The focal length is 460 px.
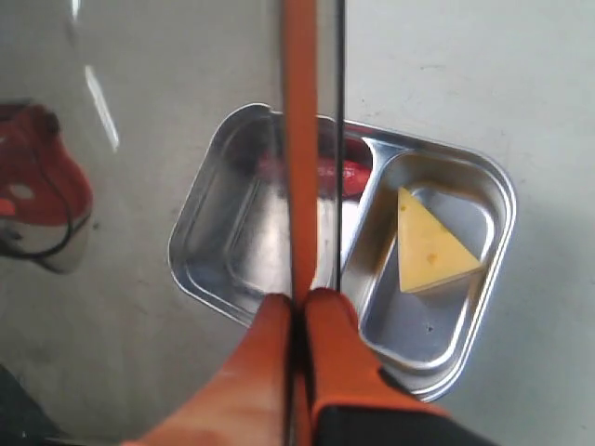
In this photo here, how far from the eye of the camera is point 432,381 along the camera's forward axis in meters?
0.293

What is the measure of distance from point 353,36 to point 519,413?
308mm

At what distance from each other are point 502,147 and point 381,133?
0.092 meters

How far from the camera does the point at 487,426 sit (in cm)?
28.3

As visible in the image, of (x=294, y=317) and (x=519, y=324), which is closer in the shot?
(x=294, y=317)

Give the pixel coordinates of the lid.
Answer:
[298, 139]

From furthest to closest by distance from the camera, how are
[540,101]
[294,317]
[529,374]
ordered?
[540,101] → [529,374] → [294,317]

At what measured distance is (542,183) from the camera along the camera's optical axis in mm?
305

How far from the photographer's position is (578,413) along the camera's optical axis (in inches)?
10.44

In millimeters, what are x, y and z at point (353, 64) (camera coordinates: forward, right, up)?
(391, 49, 119)

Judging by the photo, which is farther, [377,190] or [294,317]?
[377,190]

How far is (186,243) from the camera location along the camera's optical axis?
0.354m

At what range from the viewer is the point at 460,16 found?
360mm

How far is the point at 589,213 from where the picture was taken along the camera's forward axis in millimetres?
289

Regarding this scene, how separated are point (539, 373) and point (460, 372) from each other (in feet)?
0.243

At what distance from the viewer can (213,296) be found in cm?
32.7

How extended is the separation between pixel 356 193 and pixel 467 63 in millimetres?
131

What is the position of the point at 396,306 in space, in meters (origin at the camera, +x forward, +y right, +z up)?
(0.324, 0.071, -0.072)
